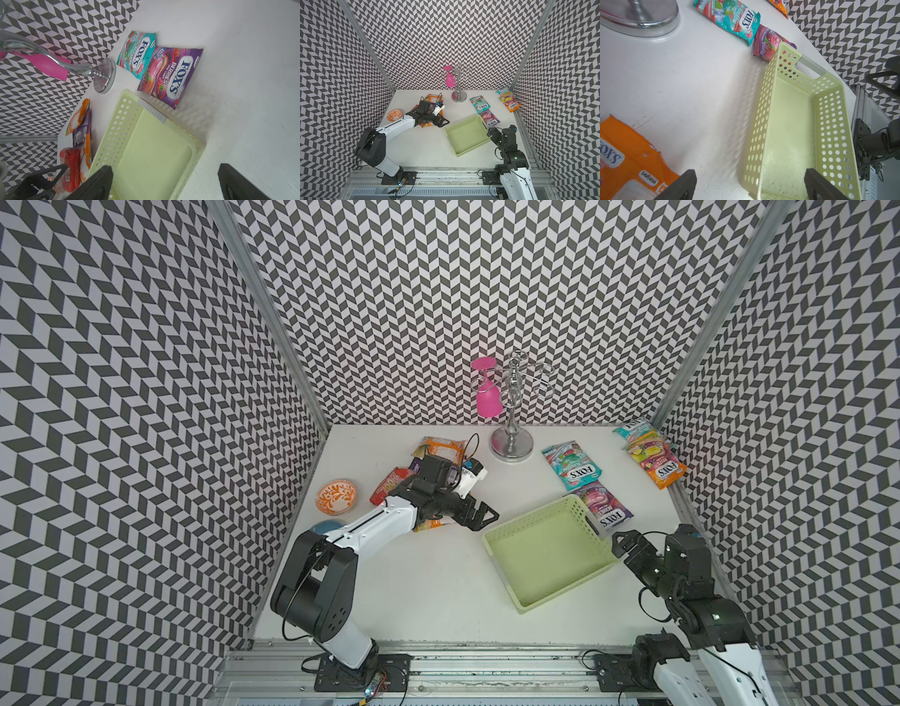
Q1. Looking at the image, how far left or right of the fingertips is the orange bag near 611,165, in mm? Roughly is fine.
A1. 153 mm to the left.

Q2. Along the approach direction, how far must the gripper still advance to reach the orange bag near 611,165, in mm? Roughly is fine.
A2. 27 mm.

